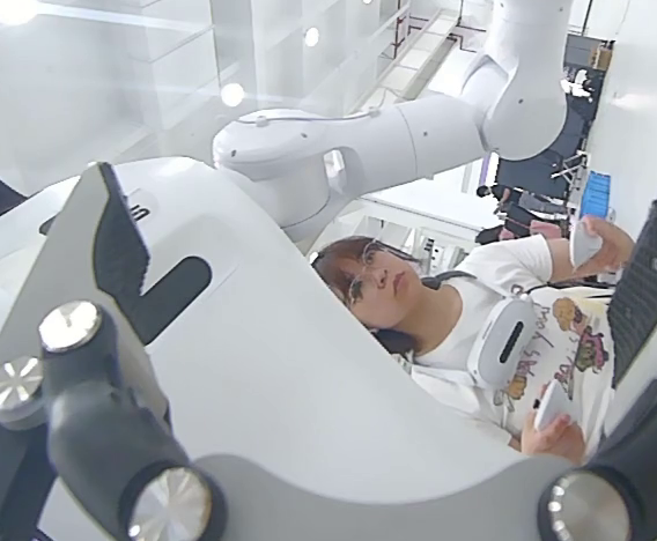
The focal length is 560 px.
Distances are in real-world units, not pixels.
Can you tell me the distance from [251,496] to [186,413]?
293 millimetres

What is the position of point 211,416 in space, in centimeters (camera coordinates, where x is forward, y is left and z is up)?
(35.1, 6.7, -8.1)

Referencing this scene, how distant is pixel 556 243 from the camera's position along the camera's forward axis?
1.035 meters

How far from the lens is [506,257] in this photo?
107.4 centimetres

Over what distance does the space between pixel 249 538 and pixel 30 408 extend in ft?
0.137

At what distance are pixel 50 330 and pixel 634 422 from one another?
0.081m

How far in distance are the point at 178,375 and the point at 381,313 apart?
682 mm

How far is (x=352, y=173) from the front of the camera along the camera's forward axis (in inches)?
22.34

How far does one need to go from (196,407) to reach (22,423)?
0.269 metres

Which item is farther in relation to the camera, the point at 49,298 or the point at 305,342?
the point at 305,342

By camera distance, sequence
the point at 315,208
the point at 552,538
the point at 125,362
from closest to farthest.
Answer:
the point at 552,538
the point at 125,362
the point at 315,208

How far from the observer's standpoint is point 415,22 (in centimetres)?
662.8

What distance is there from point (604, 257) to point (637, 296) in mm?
971

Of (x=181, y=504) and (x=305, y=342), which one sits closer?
(x=181, y=504)

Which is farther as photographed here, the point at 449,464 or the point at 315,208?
the point at 315,208

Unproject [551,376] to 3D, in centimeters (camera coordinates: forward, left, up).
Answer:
(98.7, -38.2, -18.9)

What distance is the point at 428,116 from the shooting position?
0.562 meters

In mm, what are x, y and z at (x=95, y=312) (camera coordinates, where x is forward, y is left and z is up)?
(88, 34, -6)

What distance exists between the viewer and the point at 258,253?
0.408 metres

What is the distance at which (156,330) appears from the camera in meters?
0.354

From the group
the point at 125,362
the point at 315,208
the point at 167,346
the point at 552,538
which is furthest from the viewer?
the point at 315,208

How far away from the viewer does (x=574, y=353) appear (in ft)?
3.200

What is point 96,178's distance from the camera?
0.113 m
